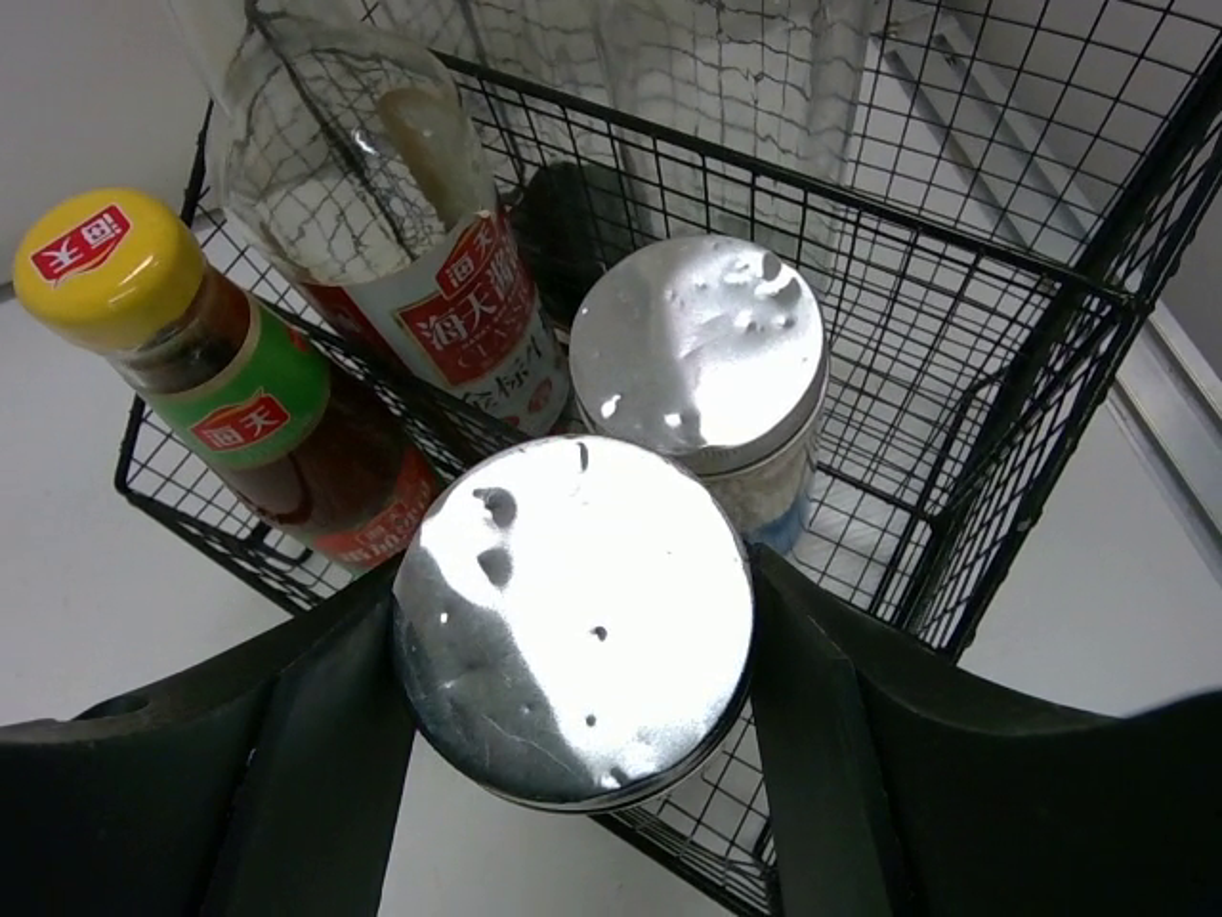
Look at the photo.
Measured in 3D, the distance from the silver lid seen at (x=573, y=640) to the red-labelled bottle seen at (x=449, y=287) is 11.5 centimetres.
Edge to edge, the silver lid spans 5.5 centimetres.
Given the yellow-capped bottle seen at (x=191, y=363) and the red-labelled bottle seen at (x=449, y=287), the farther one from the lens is the red-labelled bottle.
